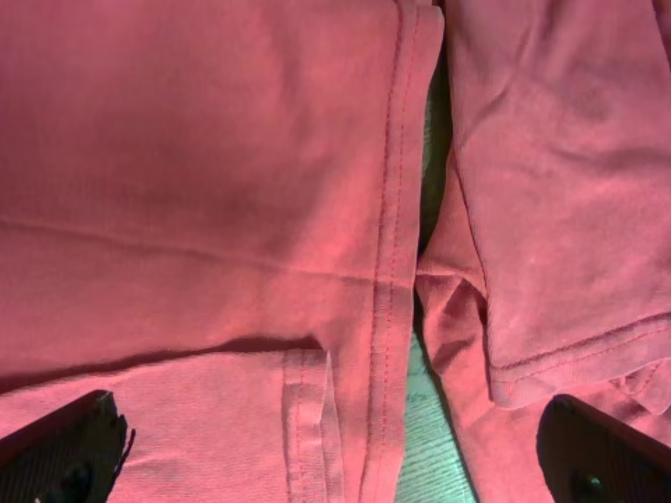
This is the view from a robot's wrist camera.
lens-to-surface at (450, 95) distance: 16.5 centimeters
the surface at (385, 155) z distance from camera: 16.8 centimeters
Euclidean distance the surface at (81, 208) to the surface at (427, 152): 12.7 centimeters
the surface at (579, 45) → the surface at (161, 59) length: 15.2 centimeters
